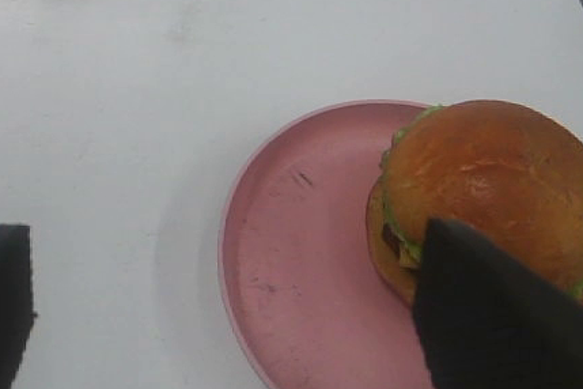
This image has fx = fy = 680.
The lateral correction needed for the burger is to the right.
The separation between the fingertips and the pink plate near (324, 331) measures 0.251m.
The forward distance from the fingertips along the tool axis to the burger is 0.156m.
